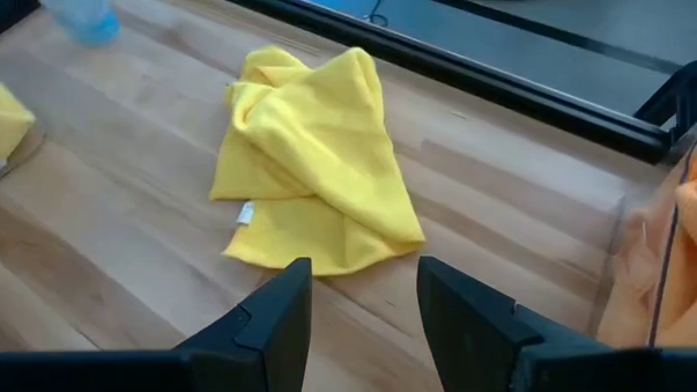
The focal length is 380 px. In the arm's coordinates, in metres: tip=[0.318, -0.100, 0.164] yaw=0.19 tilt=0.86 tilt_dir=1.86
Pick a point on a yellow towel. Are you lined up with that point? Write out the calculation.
Yellow towel: pixel (308, 162)
Spot straight below the gripper: (377, 353)
Gap right in the image ≈ -0.049 m
Gap up in the image ≈ 0.139 m
Image right, in the arm's axes = (cos(yaw), sin(yaw)) = (cos(0.19), sin(0.19)) = (0.982, 0.189)
Image up, in the arm's axes = (-sin(yaw), cos(yaw)) = (-0.189, 0.982)
Move = gap right × image right + gap up × image up = -0.049 × (0.982, 0.189) + 0.139 × (-0.189, 0.982) = (-0.074, 0.127) m
Goal = tip + move = (0.318, -0.100) + (-0.074, 0.127) = (0.244, 0.027) m
Distance to move = √((-0.074)² + 0.127²) = 0.147 m
Lined up (within 0.02 m)? 0.147 ≥ 0.02, so no
